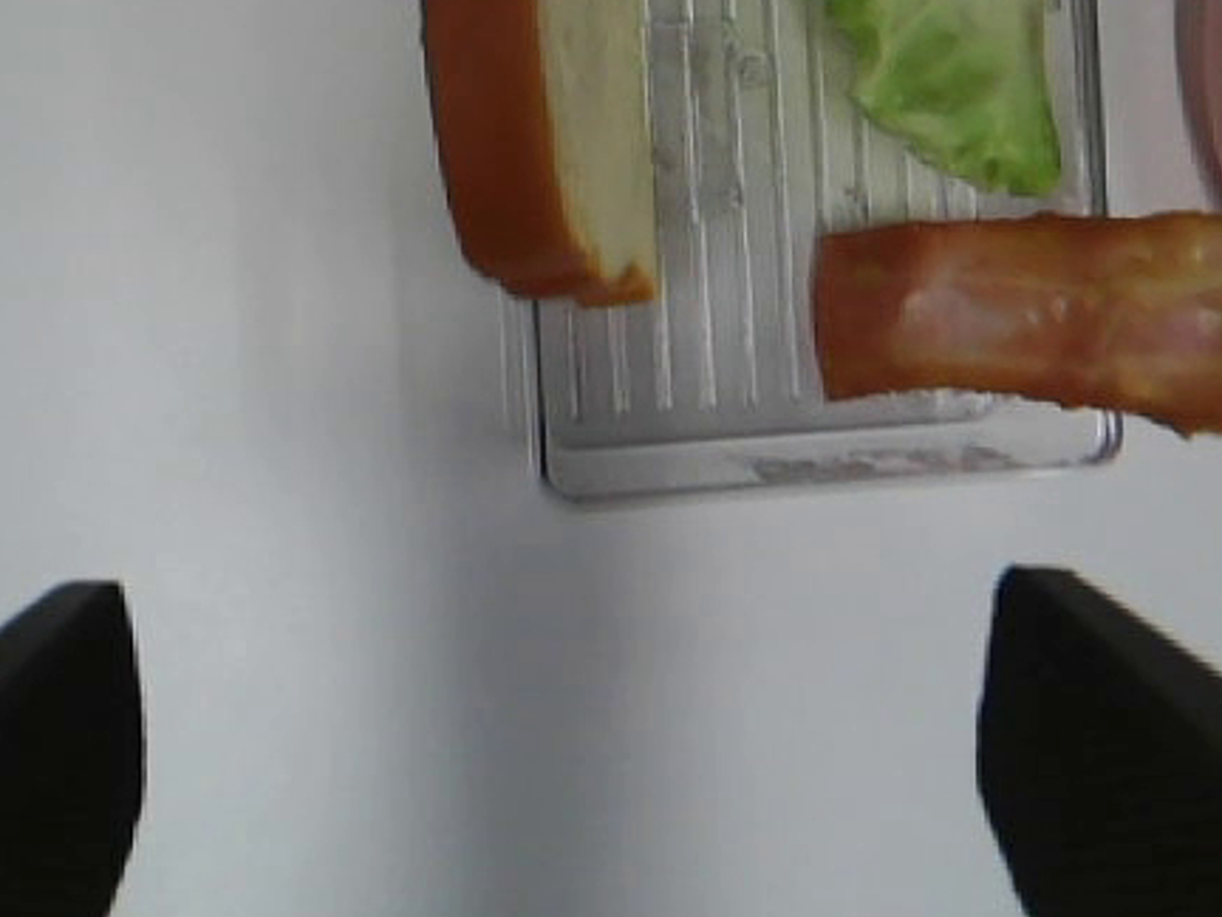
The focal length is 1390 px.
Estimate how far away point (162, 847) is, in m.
0.33
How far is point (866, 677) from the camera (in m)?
0.36
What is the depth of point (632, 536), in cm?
35.0
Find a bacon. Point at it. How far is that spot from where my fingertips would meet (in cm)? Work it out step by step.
Where the fingertips would meet: at (556, 672), depth: about 12.1 cm
Bacon: at (1118, 312), depth: about 30.7 cm
Forward = object depth - fingertip depth = 30.7 - 12.1 = 18.6 cm
Right of the fingertips: about 12.3 cm
Down from the fingertips: about -3.0 cm
Total distance = sqrt(forward^2 + right^2 + down^2) = sqrt(18.6^2 + 12.3^2 + (-3.0)^2) = 22.5 cm
